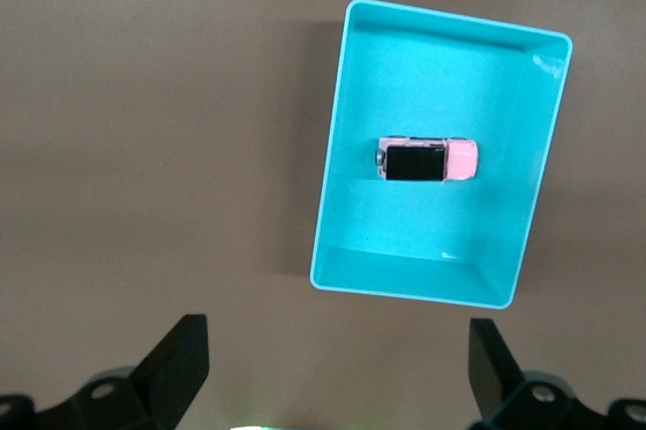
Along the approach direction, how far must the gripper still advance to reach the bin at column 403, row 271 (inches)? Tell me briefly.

15.3 inches.

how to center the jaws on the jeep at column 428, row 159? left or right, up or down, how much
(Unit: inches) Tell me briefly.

About 3.3 inches right and 0.8 inches up.

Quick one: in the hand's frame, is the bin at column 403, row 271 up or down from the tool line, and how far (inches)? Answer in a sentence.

It's 4.9 inches down in the gripper's frame.

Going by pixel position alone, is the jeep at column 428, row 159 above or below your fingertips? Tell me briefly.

In the shot, the jeep at column 428, row 159 is above the fingertips.

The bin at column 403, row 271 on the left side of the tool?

no

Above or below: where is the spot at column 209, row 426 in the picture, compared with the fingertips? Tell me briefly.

The spot at column 209, row 426 appears below the fingertips in the picture.

